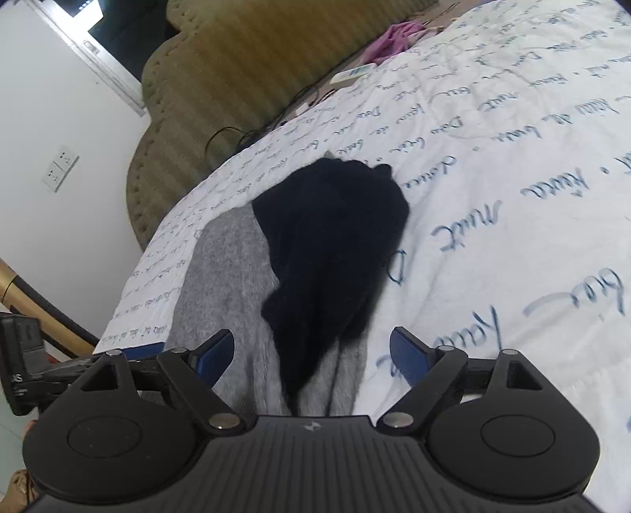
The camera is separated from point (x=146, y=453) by 40 millimeters.
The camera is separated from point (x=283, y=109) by 1067 millimeters.
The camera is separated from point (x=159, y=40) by 849 millimeters.
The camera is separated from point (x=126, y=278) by 987 millimeters.
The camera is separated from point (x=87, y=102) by 752 millimeters.
